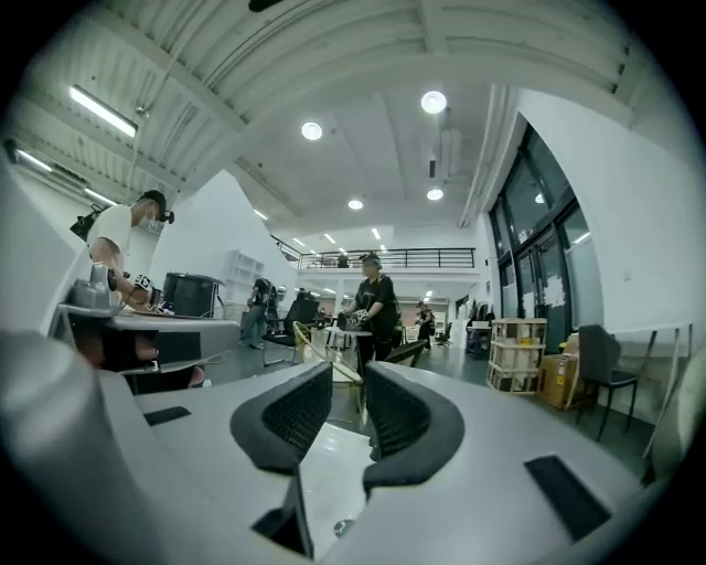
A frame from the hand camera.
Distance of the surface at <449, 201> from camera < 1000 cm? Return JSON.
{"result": true}

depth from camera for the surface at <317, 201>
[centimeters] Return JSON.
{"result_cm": 630.7}

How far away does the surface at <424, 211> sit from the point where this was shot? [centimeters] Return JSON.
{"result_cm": 561.4}

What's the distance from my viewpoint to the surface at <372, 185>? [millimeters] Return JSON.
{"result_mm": 5276}

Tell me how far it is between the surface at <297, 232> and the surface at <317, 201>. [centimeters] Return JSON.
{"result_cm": 181.3}

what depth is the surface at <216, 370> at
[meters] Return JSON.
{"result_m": 1.358}

